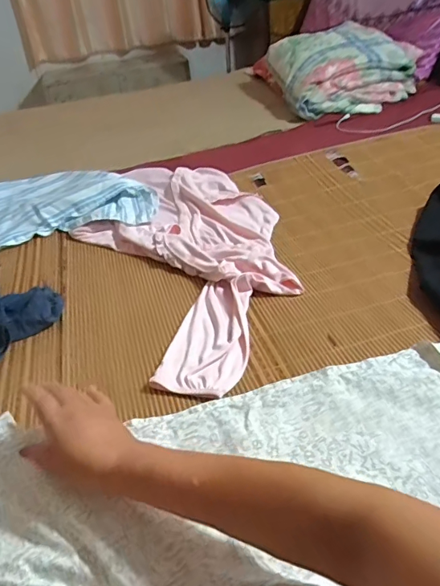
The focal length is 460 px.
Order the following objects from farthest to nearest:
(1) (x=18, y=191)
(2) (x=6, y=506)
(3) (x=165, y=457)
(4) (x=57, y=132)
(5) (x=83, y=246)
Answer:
(4) (x=57, y=132)
(1) (x=18, y=191)
(5) (x=83, y=246)
(2) (x=6, y=506)
(3) (x=165, y=457)

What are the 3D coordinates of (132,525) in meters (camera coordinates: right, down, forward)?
(-0.083, 0.222, 0.441)

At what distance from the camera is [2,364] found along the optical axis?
0.693m

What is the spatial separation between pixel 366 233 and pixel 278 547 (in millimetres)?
731

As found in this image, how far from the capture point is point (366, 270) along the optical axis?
0.795 m

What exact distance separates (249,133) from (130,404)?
1.241 meters

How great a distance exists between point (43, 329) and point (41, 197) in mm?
457

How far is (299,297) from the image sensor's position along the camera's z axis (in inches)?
30.20

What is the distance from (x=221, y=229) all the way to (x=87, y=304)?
330 mm

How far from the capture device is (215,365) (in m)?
0.651

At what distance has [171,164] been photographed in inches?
53.08

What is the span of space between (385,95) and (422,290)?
111.9 centimetres

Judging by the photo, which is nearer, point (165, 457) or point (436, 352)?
point (165, 457)

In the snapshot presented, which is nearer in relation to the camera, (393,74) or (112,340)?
(112,340)

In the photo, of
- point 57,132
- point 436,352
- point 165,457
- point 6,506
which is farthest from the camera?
point 57,132

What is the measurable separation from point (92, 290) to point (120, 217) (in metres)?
0.236

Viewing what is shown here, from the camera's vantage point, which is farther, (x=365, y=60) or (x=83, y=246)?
(x=365, y=60)

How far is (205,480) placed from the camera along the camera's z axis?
38.4 centimetres

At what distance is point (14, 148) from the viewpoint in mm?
1744

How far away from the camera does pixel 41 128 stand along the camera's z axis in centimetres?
178.1

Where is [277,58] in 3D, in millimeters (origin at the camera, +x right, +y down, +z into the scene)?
(212, -868, 1705)

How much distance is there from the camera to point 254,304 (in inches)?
30.16

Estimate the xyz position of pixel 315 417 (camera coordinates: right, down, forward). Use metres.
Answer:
(0.114, 0.149, 0.550)
